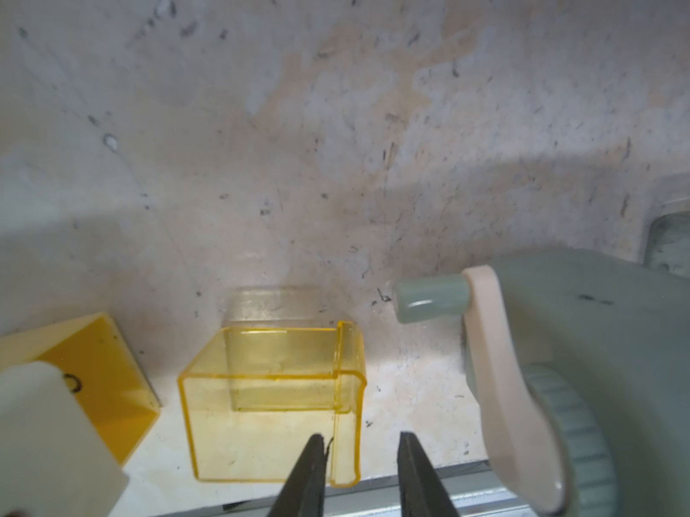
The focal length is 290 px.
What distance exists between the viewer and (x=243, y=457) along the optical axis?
13.4 cm

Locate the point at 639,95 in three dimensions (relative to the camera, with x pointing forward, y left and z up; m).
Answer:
(0.097, -0.105, 0.054)

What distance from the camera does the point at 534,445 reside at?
0.204 ft

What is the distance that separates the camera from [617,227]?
0.111 meters

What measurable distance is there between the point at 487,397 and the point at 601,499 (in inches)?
1.05

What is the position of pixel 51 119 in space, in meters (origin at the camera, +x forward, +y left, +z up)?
(0.097, 0.090, 0.040)

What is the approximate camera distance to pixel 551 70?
0.095m

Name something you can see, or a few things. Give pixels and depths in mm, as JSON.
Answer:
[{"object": "yellow sharpener", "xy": [89, 357], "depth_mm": 103}, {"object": "yellow tray", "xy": [270, 403], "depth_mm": 127}]

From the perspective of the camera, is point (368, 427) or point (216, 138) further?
point (368, 427)

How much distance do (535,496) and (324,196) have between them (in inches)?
3.82

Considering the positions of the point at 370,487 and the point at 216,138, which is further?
the point at 370,487

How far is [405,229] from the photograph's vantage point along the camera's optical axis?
0.357ft

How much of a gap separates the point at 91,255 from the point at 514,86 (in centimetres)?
15.6

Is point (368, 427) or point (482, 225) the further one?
point (368, 427)

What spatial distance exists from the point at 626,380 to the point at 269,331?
10.8 cm

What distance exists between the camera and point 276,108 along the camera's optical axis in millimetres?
97

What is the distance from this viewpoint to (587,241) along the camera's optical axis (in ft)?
0.370

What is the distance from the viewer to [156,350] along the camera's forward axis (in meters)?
0.119
